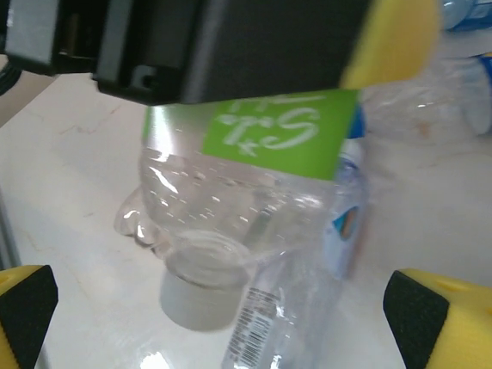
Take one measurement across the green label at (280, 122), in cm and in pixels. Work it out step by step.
Actual span ~ 3.9 cm
Edge pixels: (218, 108), (346, 137)
Span in pixels = sqrt((346 - 218)**2 + (137 - 108)**2) = 131 px
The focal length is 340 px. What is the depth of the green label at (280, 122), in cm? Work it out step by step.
Depth = focal length * actual span / span in pixels = 340 * 3.9 / 131 = 10.1 cm
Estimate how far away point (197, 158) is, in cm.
10.5
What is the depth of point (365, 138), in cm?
29.2
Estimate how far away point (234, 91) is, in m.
0.079
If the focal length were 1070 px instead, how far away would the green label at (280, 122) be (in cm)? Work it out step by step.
Depth = focal length * actual span / span in pixels = 1070 * 3.9 / 131 = 31.9 cm
